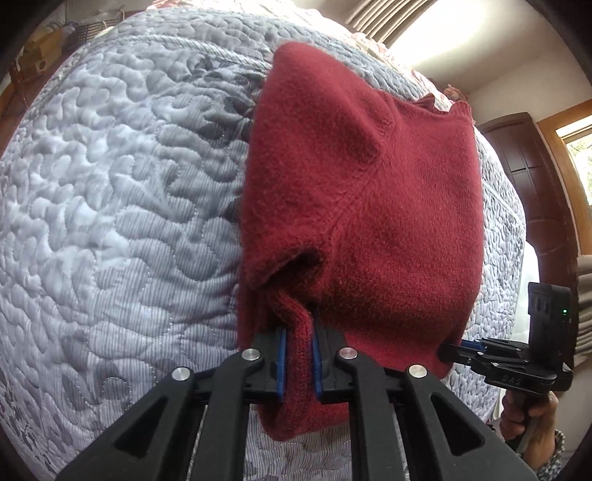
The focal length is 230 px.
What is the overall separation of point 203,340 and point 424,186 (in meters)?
0.180

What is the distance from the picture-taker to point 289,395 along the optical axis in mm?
82

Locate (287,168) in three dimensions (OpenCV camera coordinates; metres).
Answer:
(-0.004, -0.039, 0.102)

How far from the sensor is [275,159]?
10.1cm

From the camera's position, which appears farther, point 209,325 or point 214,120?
point 214,120

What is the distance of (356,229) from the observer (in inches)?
4.61

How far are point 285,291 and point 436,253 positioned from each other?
0.113 m

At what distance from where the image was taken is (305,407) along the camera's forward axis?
8.3 cm

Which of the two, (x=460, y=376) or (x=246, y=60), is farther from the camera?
(x=460, y=376)

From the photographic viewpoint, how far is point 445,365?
165 mm

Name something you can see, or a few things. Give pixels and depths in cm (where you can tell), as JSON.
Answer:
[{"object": "dark wooden door", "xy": [532, 177]}, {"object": "dark red knitted sweater", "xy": [370, 192], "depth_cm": 12.3}, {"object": "grey quilted bedspread", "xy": [111, 185], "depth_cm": 9.4}]

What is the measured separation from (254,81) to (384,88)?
0.551ft

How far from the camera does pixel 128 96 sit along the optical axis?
10.9 cm

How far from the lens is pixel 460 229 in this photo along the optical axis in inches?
5.91

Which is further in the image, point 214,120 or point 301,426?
point 214,120

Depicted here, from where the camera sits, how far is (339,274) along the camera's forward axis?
0.111 m

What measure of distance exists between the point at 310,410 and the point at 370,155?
0.469 feet

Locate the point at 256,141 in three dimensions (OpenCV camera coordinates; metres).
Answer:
(-0.019, -0.055, 0.104)
